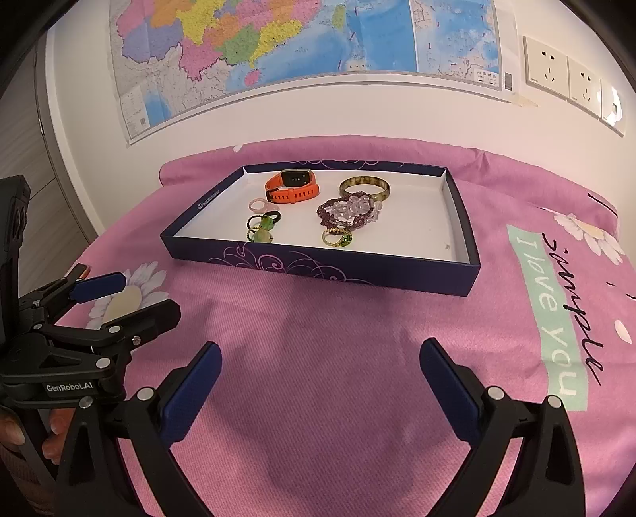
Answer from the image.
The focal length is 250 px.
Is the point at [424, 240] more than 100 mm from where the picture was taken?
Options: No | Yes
Yes

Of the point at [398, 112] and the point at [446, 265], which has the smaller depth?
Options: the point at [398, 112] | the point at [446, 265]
the point at [446, 265]

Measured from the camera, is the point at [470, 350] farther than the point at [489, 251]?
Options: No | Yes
No

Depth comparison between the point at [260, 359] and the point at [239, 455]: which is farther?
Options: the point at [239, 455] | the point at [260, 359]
the point at [260, 359]

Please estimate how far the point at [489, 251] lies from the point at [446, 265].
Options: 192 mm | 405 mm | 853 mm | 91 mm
91 mm

